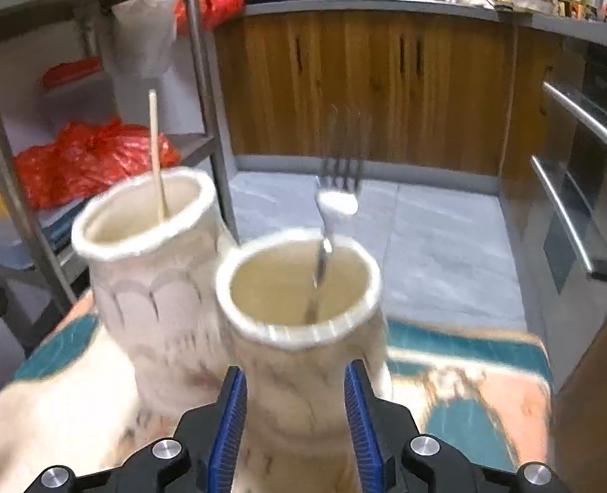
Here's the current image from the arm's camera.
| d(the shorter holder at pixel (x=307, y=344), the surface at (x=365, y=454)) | 79 mm |
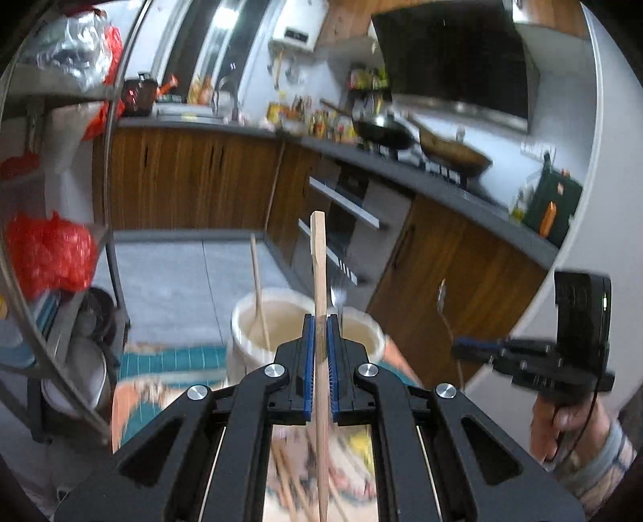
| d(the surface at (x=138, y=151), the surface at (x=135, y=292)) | 777 mm |
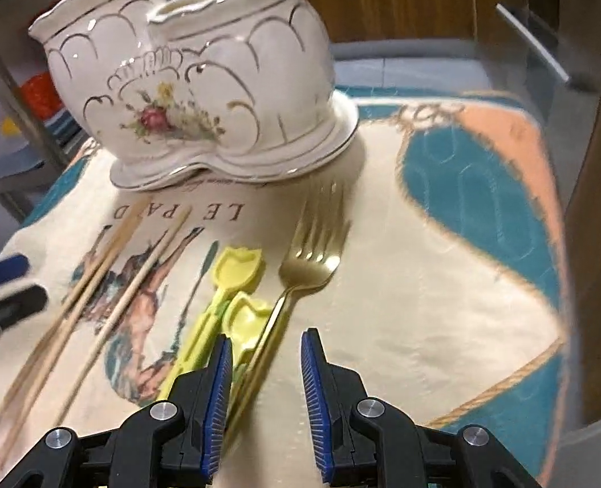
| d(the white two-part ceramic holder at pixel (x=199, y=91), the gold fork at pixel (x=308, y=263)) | 97 mm |
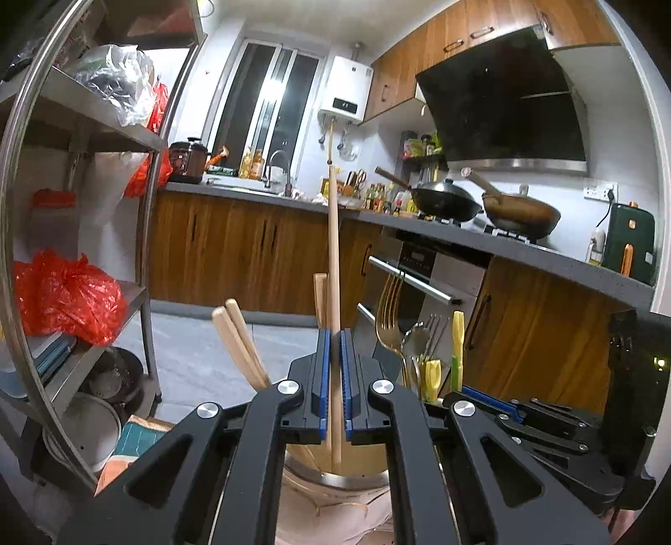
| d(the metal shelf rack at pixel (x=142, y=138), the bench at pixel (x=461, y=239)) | 827 mm |
